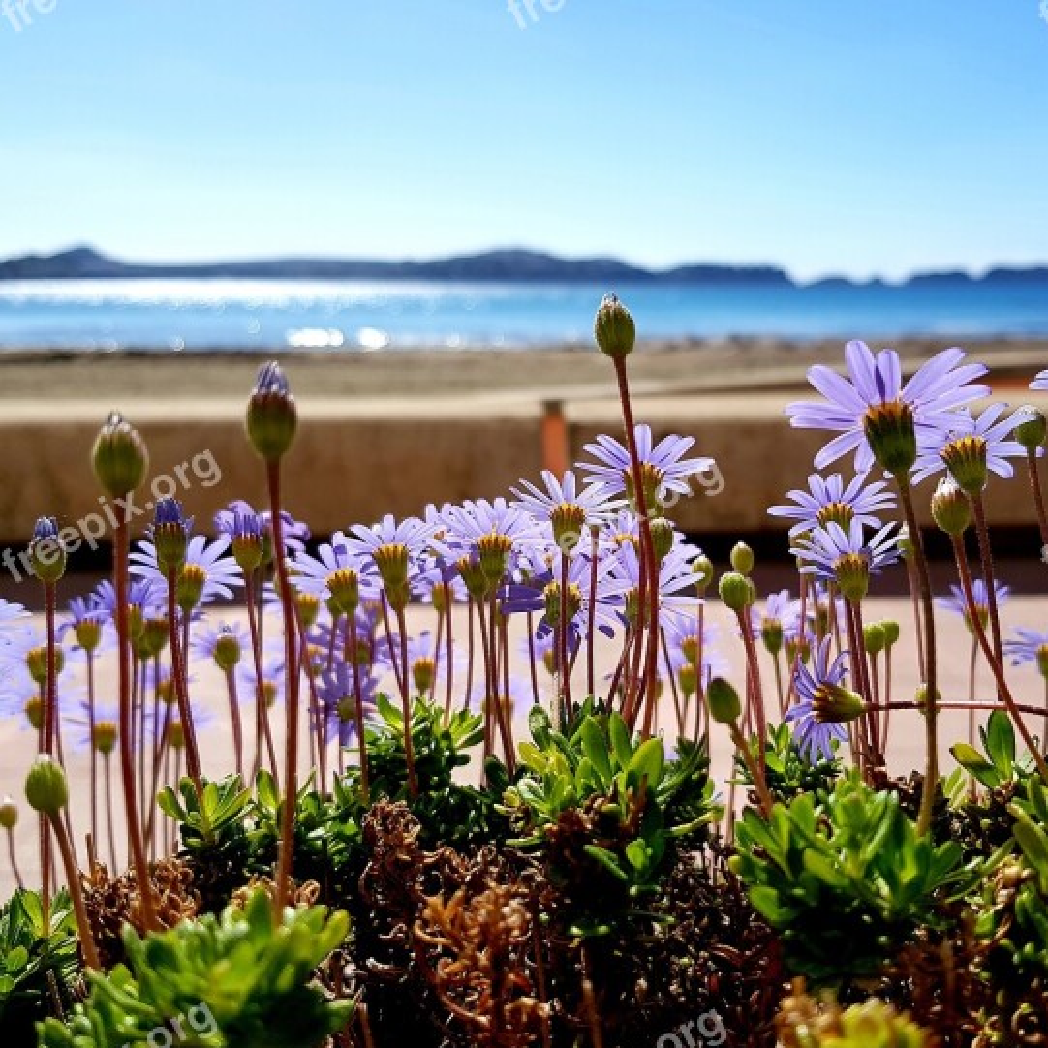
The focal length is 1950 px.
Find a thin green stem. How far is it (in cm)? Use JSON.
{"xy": [928, 655], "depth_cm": 30.7}
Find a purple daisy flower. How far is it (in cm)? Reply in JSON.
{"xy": [886, 388], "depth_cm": 34.0}
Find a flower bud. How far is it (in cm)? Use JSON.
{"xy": [272, 413], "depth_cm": 30.9}
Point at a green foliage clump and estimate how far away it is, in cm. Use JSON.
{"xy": [204, 1014], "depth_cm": 29.9}
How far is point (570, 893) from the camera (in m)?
0.35
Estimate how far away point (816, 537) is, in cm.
44.0
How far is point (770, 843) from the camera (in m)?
0.33
